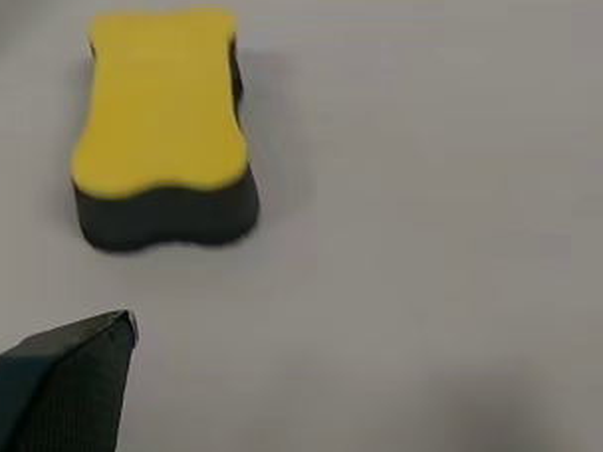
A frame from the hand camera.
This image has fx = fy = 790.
Prompt: Is pixel (106, 137) less than 7 centimeters away from where the picture was taken? (Y/N)
Response: N

Prompt: How far is pixel (227, 137) from where the picture was taken?
Response: Looks like 17.0 centimeters.

Prompt: Please tell me the depth of pixel (84, 405) as seen from the camera.
Response: Depth: 8.2 centimeters.

Prompt: How far is pixel (213, 165) from where the picture was taken?
Response: 16.5 centimeters from the camera.

Prompt: Answer this for the image: pixel (461, 405) closer to the camera than pixel (258, 268)? (Y/N)
Response: Y

Prompt: How far does pixel (284, 62) lie from the point of view of this shot?
Response: I'd say 21.2 centimeters.

Prompt: How far does pixel (461, 405) sit from pixel (213, 165)?
Response: roughly 7.0 centimeters

Prompt: how far away is pixel (258, 268) from pixel (227, 137)
Response: Roughly 2.9 centimeters in a straight line.

